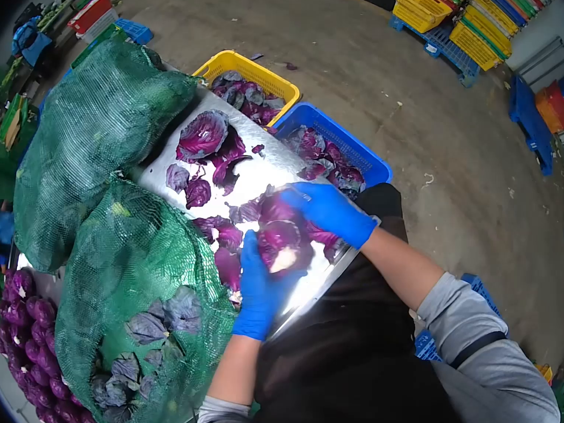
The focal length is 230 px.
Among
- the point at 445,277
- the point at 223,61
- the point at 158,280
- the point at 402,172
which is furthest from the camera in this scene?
the point at 402,172

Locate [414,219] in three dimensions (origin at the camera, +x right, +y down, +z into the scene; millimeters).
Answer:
(909, 54, 1379)

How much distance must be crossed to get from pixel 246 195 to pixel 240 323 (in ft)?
0.90

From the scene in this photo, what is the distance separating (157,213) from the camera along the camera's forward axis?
42.5 centimetres

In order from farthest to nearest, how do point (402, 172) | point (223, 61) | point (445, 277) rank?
point (402, 172) → point (223, 61) → point (445, 277)

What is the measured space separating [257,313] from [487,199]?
2.21 metres

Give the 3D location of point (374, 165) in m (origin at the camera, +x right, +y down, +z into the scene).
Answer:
(0.481, -0.242, 1.109)

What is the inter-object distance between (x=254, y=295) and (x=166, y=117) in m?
0.45

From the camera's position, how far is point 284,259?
367 mm

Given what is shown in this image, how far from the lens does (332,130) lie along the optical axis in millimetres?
1125

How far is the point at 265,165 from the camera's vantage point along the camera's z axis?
50.4 centimetres

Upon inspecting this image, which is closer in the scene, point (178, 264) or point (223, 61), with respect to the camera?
point (178, 264)

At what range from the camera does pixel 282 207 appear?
0.40 m

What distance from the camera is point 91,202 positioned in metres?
0.40

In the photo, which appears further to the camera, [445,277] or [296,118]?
[296,118]

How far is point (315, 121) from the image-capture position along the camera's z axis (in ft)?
3.77

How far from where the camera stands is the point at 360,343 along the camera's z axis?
314 millimetres

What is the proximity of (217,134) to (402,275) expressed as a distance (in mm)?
476

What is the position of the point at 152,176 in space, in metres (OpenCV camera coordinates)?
(-0.330, -0.090, 0.511)

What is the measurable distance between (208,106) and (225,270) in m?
0.41

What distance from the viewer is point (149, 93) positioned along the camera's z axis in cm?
40.7

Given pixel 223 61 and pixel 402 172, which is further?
pixel 402 172

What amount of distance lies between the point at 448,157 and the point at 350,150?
1.04m
